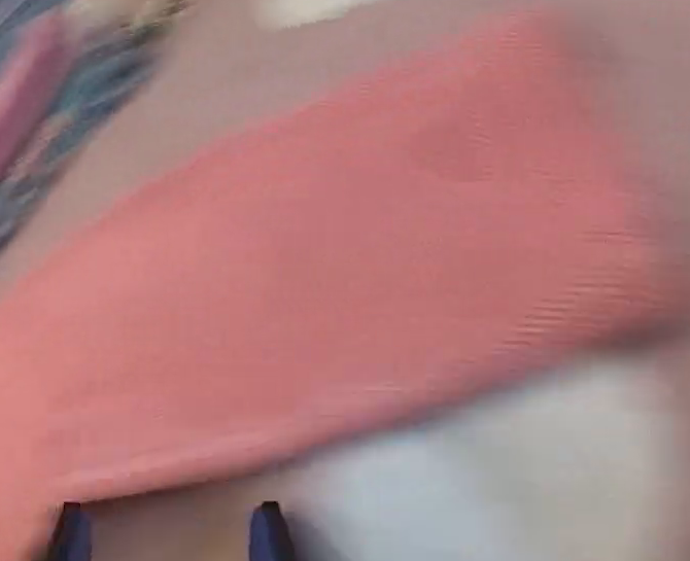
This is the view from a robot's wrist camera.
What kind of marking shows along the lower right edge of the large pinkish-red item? Fine parallel lines
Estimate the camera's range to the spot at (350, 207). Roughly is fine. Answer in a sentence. Measured from the camera, the spot at (350, 207) is 16 cm away.
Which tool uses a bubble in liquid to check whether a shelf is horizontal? A spirit level
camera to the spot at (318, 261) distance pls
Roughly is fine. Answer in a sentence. From the viewpoint of this photo, the spot at (318, 261) is 16 cm away.
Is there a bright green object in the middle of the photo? No, there is no bright green object there.
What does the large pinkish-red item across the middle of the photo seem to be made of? It seems to be made of soft fabric.
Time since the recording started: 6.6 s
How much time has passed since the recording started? 6.6 seconds
